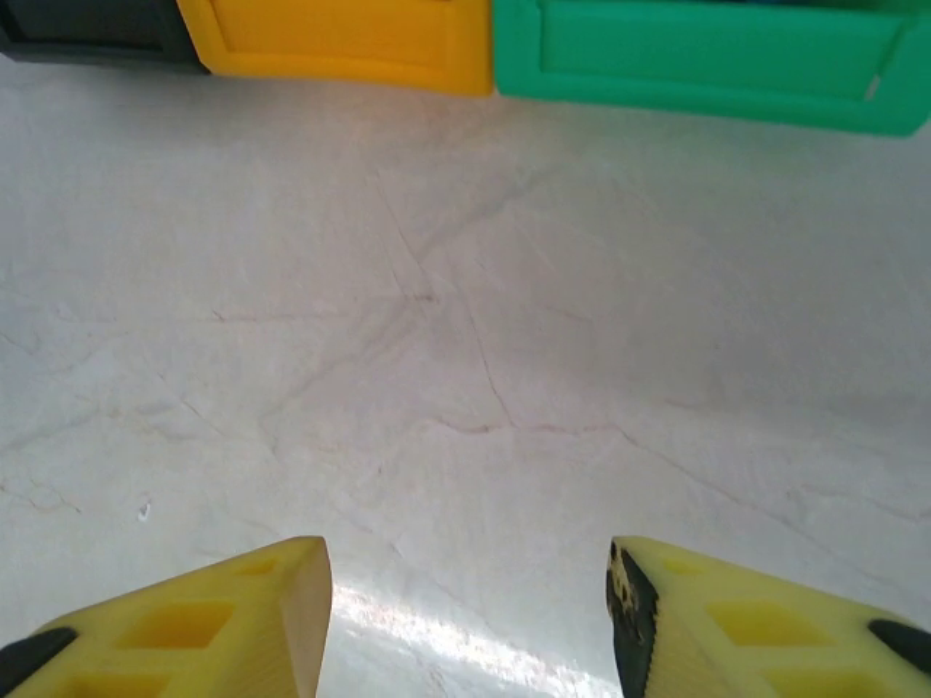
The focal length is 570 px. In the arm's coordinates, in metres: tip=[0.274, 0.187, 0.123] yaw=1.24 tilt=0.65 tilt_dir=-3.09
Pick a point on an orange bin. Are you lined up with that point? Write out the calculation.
Orange bin: at (431, 44)
Going straight down, the gripper lands at: (555, 495)
Offset right in the picture ~ -0.028 m
Offset up in the picture ~ 0.146 m
Picture right, in the arm's axes = (cos(yaw), sin(yaw)) = (cos(1.24), sin(1.24)) = (0.325, 0.946)
Picture up, in the arm's axes = (-sin(yaw), cos(yaw)) = (-0.946, 0.325)
Move = offset right * picture right + offset up * picture up = -0.028 * (0.325, 0.946) + 0.146 * (-0.946, 0.325) = (-0.147, 0.021) m
New position = tip + move = (0.274, 0.187) + (-0.147, 0.021) = (0.127, 0.208) m
Length of the move = sqrt((-0.147)**2 + 0.021**2) = 0.148 m
Lined up (within 0.02 m)? 0.148 >= 0.02, so no
